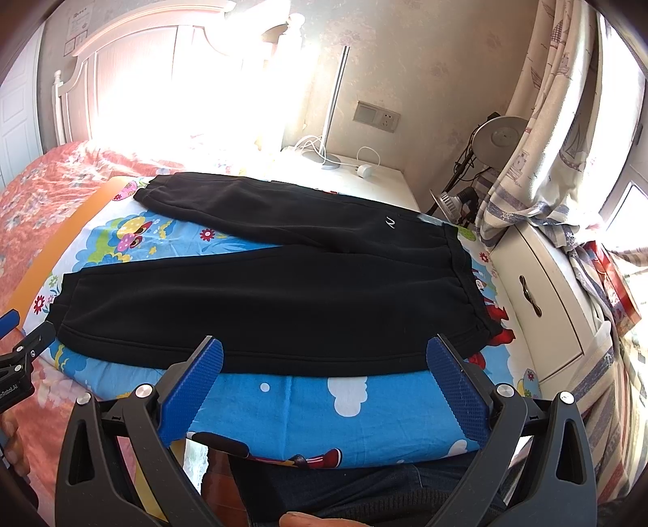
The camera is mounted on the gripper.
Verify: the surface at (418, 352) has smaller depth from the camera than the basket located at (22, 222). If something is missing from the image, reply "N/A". N/A
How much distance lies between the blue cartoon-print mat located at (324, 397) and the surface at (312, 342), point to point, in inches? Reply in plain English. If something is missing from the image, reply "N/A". The segment joining the blue cartoon-print mat located at (324, 397) and the surface at (312, 342) has a length of 3.2 inches.
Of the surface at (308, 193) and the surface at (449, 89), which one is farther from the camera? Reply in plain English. Between the surface at (449, 89) and the surface at (308, 193), the one lying at greater depth is the surface at (449, 89).
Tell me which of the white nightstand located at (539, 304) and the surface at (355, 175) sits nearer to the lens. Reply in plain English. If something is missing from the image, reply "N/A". Comparing the white nightstand located at (539, 304) and the surface at (355, 175), the smaller distance from the camera belongs to the white nightstand located at (539, 304).
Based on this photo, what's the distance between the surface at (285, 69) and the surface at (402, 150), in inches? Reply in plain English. distance from the surface at (285, 69) to the surface at (402, 150) is roughly 22.7 inches
